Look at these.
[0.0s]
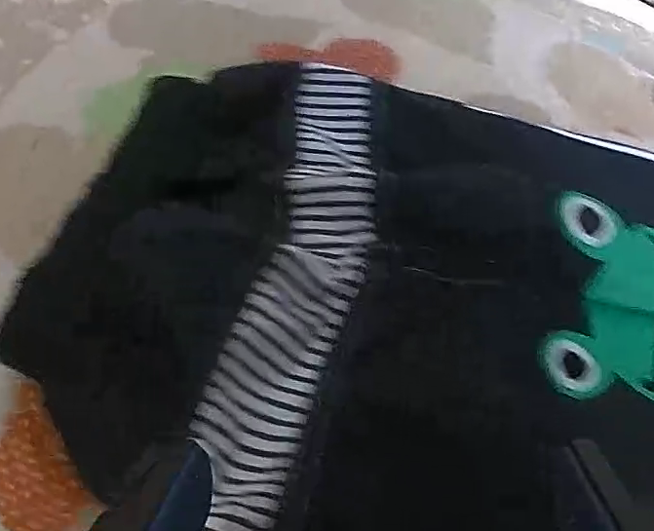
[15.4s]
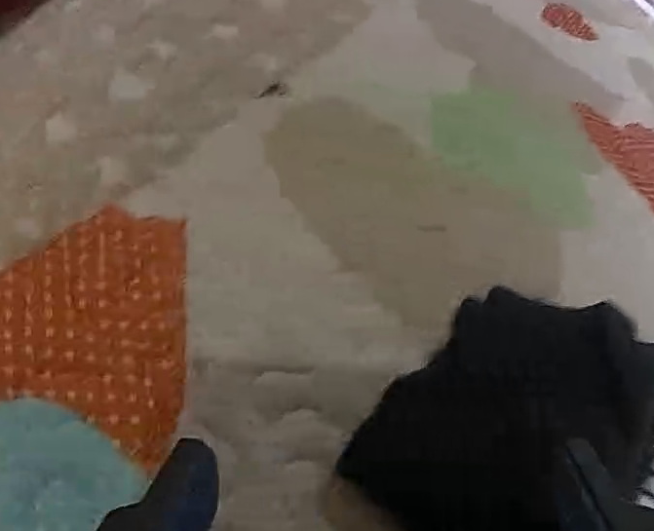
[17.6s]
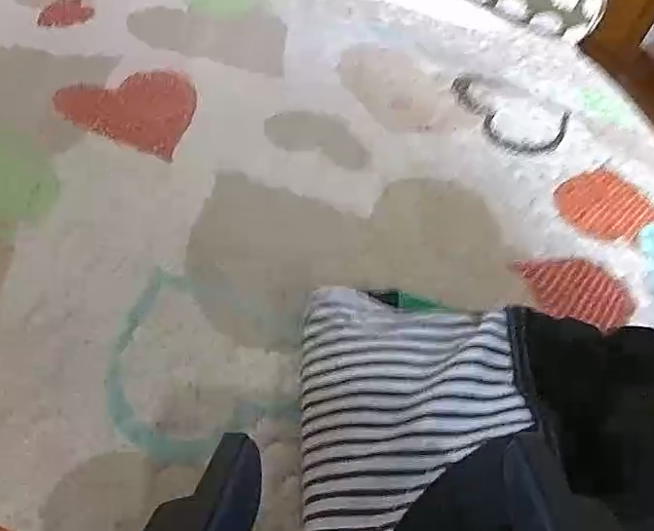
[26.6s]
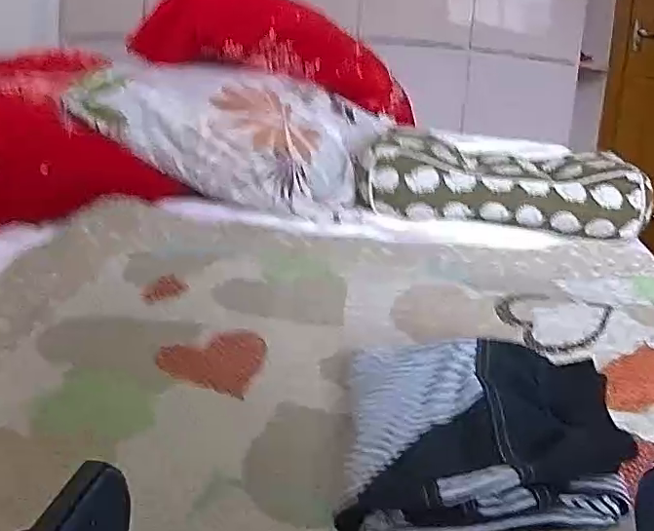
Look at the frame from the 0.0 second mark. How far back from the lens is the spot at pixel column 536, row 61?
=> Around 430 mm
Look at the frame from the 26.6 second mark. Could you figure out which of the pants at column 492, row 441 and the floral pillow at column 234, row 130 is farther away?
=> The floral pillow
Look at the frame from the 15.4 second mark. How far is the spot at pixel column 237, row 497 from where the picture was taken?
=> Around 143 mm
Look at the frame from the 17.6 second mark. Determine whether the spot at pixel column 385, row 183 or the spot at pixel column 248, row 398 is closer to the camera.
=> The spot at pixel column 248, row 398
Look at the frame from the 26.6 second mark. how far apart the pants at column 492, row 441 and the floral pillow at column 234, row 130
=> Around 608 mm
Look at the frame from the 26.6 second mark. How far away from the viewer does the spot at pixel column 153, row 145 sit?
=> Around 802 mm
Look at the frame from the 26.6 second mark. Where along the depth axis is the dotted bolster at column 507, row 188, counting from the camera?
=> Around 794 mm
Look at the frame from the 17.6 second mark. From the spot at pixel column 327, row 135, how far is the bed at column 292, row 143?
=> Around 29 mm
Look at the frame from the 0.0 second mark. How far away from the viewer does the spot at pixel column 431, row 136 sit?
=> Around 299 mm
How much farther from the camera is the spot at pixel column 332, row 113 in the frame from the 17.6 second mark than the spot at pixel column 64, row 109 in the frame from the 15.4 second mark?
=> 219 mm
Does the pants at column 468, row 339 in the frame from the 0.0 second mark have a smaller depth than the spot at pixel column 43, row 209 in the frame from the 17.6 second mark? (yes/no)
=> Yes
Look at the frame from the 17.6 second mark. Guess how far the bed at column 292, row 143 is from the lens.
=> Around 374 mm
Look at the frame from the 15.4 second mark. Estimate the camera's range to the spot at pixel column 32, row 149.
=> Around 178 mm
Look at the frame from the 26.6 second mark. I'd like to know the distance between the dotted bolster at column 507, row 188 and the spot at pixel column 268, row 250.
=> Around 345 mm
